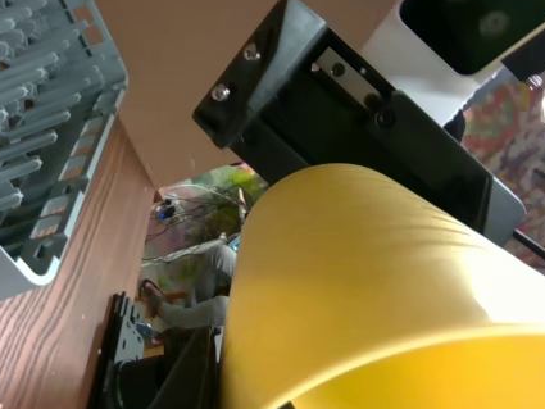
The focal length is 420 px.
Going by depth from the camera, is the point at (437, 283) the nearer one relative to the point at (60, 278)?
Yep
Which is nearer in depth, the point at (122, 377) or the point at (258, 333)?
The point at (258, 333)
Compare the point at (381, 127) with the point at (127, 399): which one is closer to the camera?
The point at (381, 127)
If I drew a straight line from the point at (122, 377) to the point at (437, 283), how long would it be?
Around 53.2 centimetres
